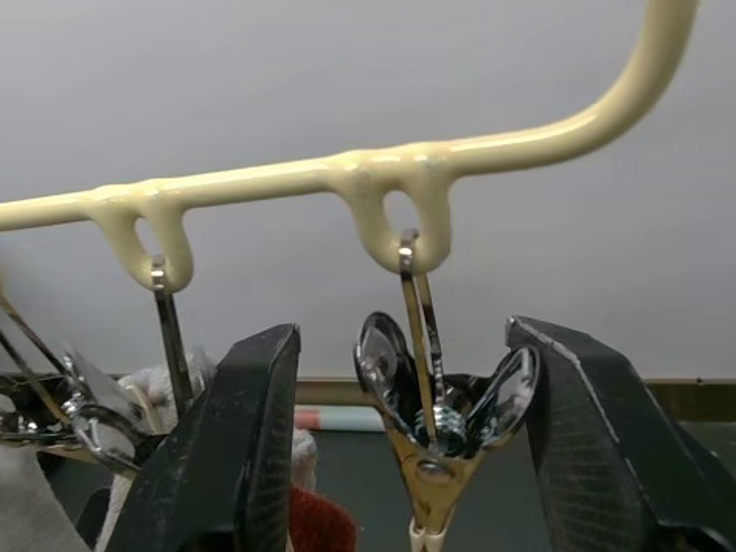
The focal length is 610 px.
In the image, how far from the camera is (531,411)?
0.09m

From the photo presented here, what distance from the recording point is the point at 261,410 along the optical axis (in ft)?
0.24

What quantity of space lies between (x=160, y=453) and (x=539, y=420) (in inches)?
2.14

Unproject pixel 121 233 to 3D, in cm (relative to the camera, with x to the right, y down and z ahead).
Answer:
(-4.6, -0.8, 11.2)

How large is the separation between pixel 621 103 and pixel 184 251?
8.0 centimetres

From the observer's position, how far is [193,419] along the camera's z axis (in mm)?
72

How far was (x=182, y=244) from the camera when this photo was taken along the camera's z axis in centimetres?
11.5

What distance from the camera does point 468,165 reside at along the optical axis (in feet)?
0.29

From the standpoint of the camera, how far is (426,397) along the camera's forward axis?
0.344ft

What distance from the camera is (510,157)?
0.296 feet

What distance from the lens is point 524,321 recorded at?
3.83 inches

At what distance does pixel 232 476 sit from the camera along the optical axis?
64 millimetres

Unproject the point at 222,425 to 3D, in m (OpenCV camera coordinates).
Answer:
(-0.017, 0.017, 0.070)

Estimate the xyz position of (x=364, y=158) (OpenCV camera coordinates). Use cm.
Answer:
(-0.1, -1.8, 9.3)
